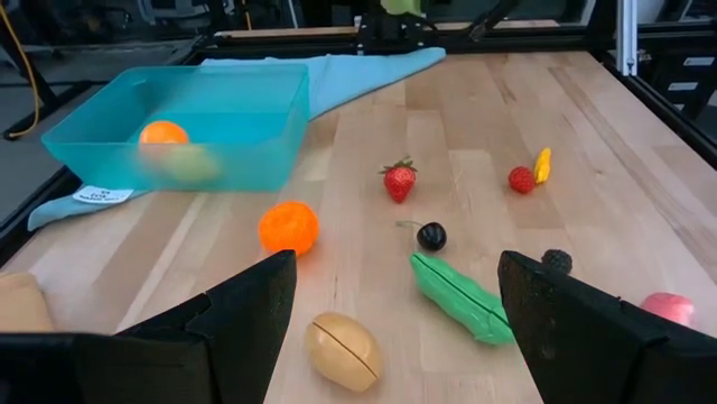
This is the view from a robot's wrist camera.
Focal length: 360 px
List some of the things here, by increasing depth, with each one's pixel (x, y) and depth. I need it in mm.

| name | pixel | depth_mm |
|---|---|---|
| beige toy food | [337, 346] | 220 |
| pink toy radish | [673, 308] | 243 |
| green toy cucumber | [481, 311] | 246 |
| blackberry | [560, 260] | 282 |
| orange fruit | [292, 225] | 300 |
| red strawberry | [399, 178] | 357 |
| red strawberry | [521, 178] | 361 |
| beige toy food | [189, 164] | 367 |
| yellow toy pepper | [541, 170] | 376 |
| orange fruit | [156, 131] | 396 |
| teal plastic bin | [247, 126] | 491 |
| blue towel | [334, 80] | 576 |

